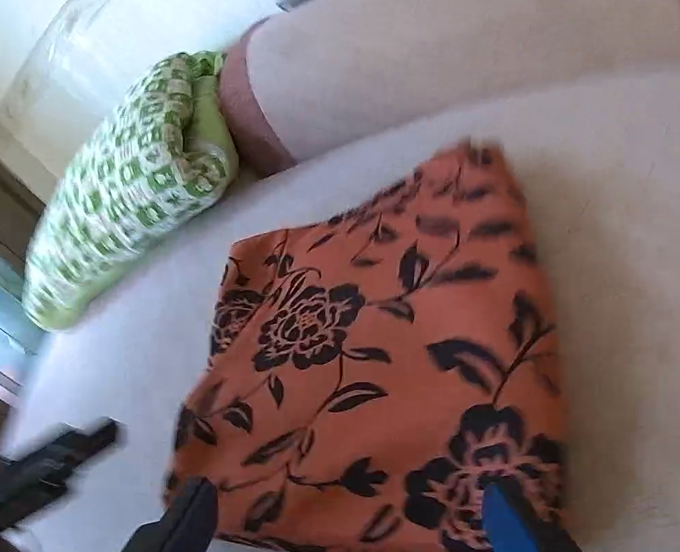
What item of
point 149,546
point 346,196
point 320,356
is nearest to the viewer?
point 149,546

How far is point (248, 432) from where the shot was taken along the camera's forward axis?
216 mm

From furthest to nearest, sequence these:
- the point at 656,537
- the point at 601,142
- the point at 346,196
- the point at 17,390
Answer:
the point at 17,390, the point at 346,196, the point at 601,142, the point at 656,537

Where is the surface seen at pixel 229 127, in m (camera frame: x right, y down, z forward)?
(-0.178, -0.251, 0.657)

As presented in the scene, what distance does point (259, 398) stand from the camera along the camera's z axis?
0.227 m

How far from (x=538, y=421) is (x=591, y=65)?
51.0 cm

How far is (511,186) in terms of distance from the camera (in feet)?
0.810

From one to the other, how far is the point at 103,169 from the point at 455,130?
53.4 centimetres

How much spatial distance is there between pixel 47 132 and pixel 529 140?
1.350m

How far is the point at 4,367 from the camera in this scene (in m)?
0.972

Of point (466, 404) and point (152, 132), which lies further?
point (152, 132)

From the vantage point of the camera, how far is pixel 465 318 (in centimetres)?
19.2

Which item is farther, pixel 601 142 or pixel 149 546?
pixel 601 142

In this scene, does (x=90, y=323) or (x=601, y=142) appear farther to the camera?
(x=90, y=323)

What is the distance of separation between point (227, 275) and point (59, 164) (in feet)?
4.187

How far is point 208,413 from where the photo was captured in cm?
23.4

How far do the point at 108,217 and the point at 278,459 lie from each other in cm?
57.6

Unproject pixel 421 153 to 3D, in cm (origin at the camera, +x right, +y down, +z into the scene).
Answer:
(8.9, -13.9, 45.9)

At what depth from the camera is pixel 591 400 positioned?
180 mm

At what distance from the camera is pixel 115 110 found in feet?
2.212

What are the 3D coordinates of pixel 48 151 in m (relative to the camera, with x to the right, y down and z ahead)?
(-0.956, -0.470, 1.139)

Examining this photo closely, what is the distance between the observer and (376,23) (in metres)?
0.522

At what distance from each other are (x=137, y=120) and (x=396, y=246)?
55.2 centimetres
